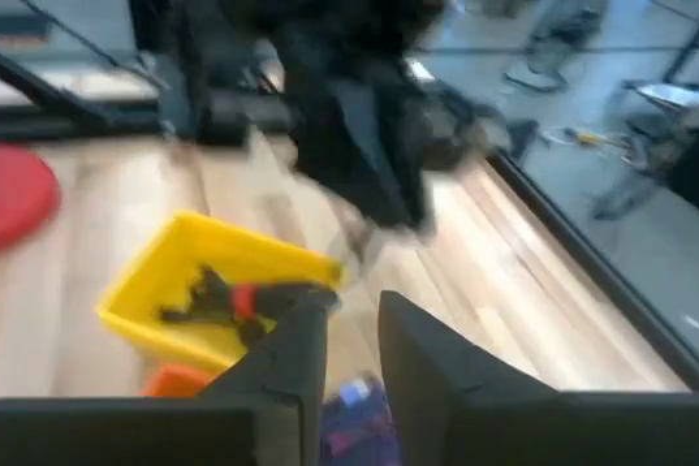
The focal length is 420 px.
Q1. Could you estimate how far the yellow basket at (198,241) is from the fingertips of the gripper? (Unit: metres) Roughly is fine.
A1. 0.28 metres

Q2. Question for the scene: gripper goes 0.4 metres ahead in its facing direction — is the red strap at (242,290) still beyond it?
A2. no

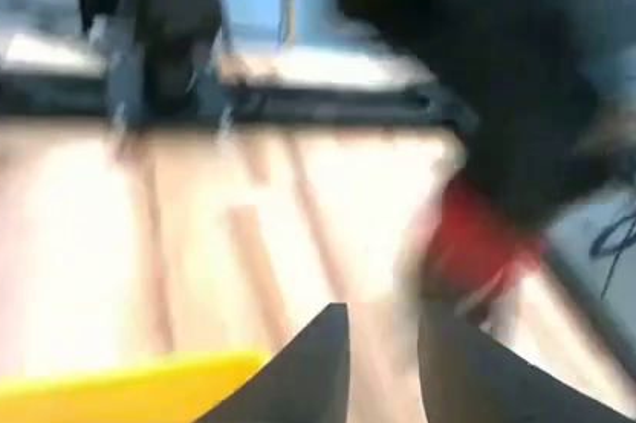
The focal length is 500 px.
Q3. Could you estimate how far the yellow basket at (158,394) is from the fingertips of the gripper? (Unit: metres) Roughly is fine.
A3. 0.22 metres

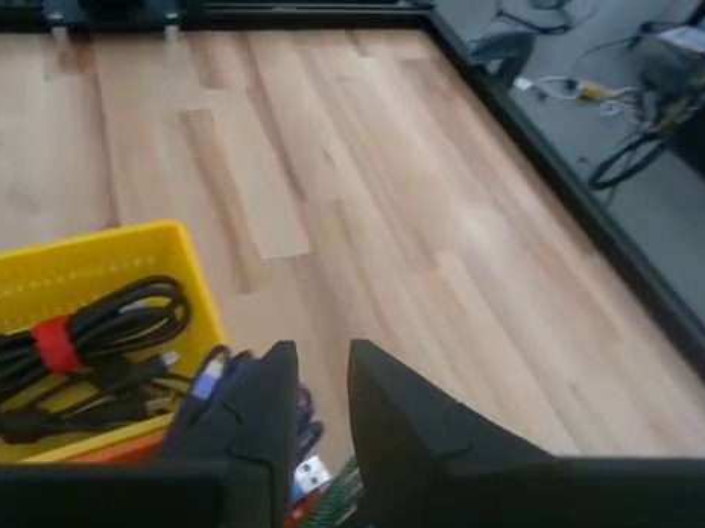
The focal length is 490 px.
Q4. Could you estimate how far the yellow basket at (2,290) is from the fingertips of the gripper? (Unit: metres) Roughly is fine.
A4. 0.22 metres

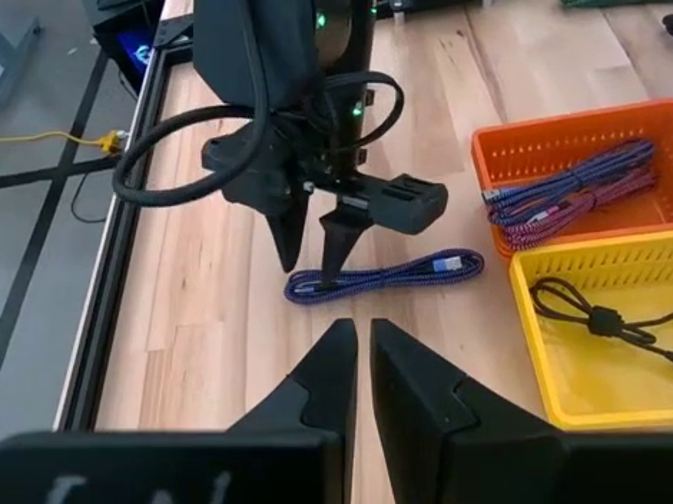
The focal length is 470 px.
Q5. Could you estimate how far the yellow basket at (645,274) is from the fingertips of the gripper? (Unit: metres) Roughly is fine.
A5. 0.30 metres

